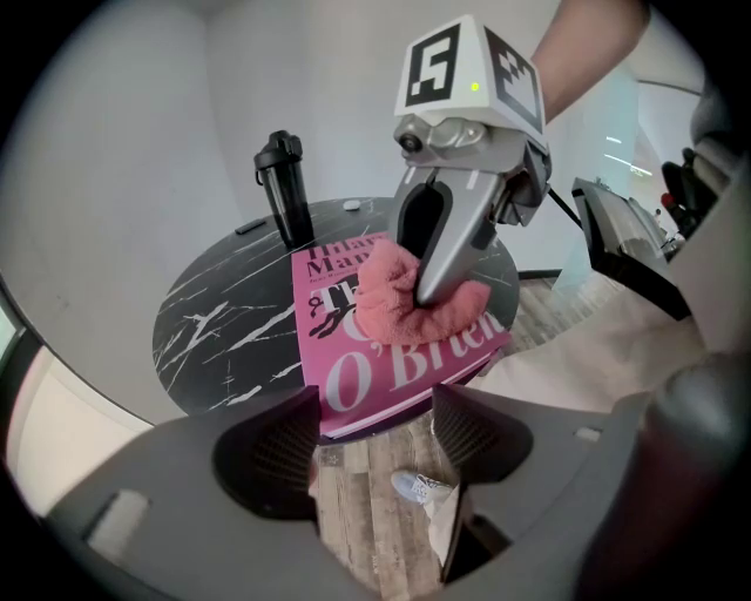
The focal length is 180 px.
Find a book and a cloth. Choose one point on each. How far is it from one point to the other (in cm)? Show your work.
Book: at (351, 389), depth ≈ 10.6 cm
Cloth: at (394, 294), depth ≈ 11.7 cm
Gap in the image plane ≈ 6.7 cm
Depth gap = 11.7 - 10.6 = 1.1 cm
Distance = √(gap in the image plane² + depth gap²) = √(6.7² + 1.1²) = 6.8 cm
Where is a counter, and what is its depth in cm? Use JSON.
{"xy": [224, 317], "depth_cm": 20.2}
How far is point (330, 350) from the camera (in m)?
0.13
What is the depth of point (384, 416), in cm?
9.8
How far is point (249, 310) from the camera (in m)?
0.21
